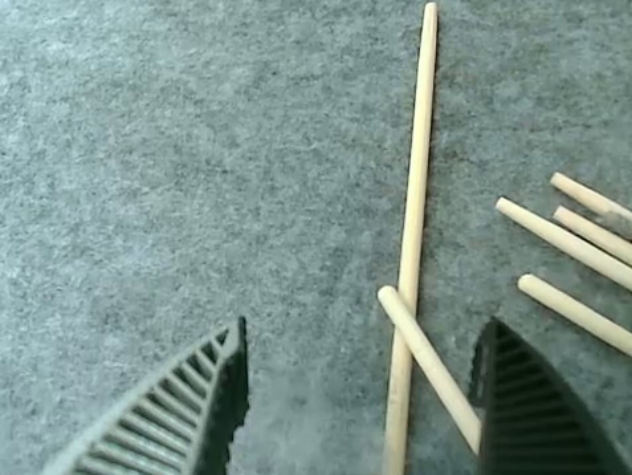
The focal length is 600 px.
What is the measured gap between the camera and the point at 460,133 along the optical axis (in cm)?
20.1

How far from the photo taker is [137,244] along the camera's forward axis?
0.196 m

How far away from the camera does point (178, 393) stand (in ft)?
0.338

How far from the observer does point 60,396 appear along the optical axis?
6.96 inches

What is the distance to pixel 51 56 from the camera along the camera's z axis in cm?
23.8

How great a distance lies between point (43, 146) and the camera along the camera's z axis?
0.218m

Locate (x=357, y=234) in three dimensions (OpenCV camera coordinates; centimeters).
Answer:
(1.3, -0.1, 18.9)

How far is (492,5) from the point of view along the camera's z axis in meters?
0.223

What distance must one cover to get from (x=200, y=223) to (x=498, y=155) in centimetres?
10.0

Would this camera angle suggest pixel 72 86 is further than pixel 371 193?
Yes

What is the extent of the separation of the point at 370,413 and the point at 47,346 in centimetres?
10.1

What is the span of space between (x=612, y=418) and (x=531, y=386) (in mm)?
71

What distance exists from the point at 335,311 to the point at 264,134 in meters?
0.070

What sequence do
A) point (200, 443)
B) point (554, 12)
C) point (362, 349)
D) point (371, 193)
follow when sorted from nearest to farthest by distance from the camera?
point (200, 443) → point (362, 349) → point (371, 193) → point (554, 12)

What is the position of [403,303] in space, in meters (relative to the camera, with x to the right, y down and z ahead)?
(0.025, 0.019, 0.173)

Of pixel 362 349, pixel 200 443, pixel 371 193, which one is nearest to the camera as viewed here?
pixel 200 443

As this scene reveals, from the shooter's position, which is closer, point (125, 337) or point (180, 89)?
point (125, 337)

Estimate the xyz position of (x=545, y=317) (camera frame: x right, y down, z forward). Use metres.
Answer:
(0.065, 0.023, 0.172)

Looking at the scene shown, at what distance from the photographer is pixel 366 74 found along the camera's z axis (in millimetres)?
216

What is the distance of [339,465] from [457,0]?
0.554 feet

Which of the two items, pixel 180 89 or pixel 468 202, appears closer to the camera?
pixel 468 202

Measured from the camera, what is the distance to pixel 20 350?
18.4 cm

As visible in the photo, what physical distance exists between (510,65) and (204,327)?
0.136 metres
